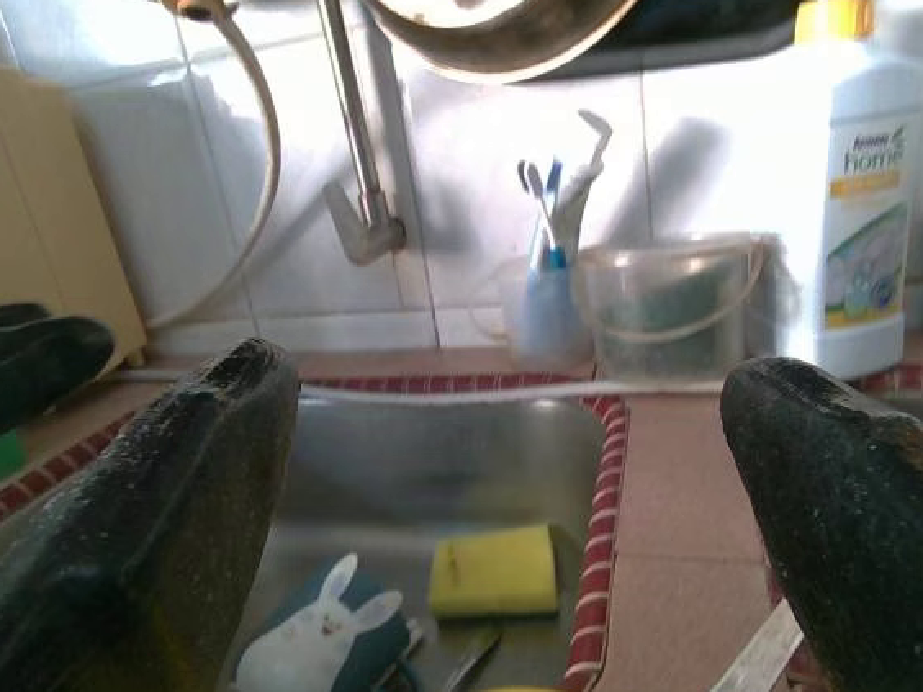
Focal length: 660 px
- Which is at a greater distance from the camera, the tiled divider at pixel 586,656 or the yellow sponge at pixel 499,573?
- The yellow sponge
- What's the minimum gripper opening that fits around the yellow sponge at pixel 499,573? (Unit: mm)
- 63mm
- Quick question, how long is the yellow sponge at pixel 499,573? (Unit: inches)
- 3.7in
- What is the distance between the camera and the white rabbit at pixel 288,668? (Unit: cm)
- 38.7cm
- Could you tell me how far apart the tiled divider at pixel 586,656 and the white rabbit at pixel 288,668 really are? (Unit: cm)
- 21.5cm
